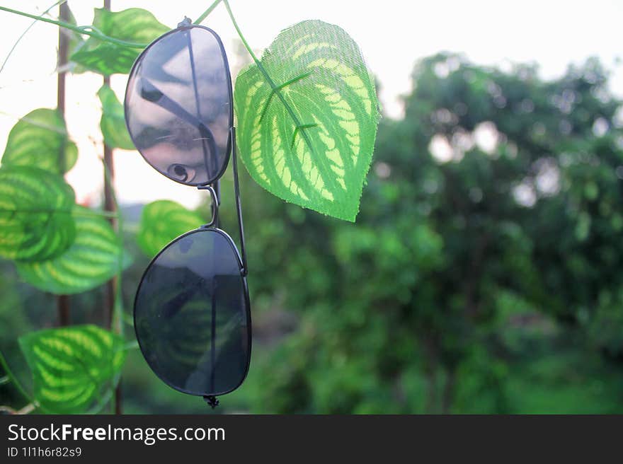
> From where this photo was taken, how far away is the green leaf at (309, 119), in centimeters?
26.6
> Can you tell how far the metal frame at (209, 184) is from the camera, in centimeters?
25.7
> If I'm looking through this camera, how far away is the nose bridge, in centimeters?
26.3
